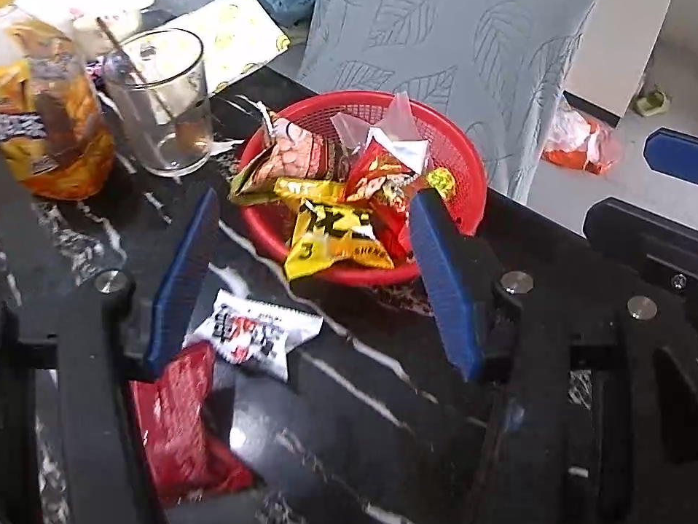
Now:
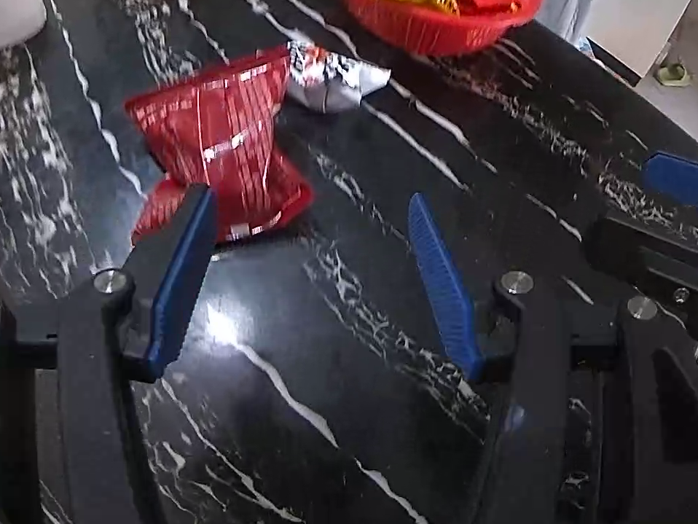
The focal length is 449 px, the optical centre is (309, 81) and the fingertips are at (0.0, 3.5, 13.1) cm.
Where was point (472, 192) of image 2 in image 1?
[411, 429]
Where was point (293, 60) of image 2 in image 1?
[220, 330]
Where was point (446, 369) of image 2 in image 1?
out of view
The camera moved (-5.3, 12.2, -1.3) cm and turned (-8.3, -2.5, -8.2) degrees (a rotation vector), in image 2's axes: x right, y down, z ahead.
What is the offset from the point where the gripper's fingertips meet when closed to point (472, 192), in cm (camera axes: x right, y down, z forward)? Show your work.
Same point in image 1: (411, 429)
Lens distortion: too large to triangulate
Depth: about 24.8 cm
Right of the camera: about 9.7 cm
Down from the camera: about 6.6 cm
From the fingertips = (right, down, depth) - fingertips = (9.7, 6.6, 24.8) - (0.0, 3.5, 13.1) = (9.7, 3.1, 11.7) cm
If I closed now, would that point be between the fingertips? no
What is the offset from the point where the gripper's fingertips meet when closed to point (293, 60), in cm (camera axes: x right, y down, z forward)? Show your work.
Same point in image 1: (220, 330)
Lens distortion: too large to triangulate
Depth: about 27.5 cm
Right of the camera = (x - centre x) * depth / focal length = (293 - 309) * 27.5 / 449 = -1.0 cm
Down from the camera = (y - centre y) * depth / focal length = (60 - 81) * 27.5 / 449 = -1.3 cm
From the fingertips = (right, down, depth) - fingertips = (-1.0, -1.3, 27.5) - (0.0, 3.5, 13.1) = (-1.0, -4.8, 14.4) cm
If I closed now, would that point be between the fingertips? no
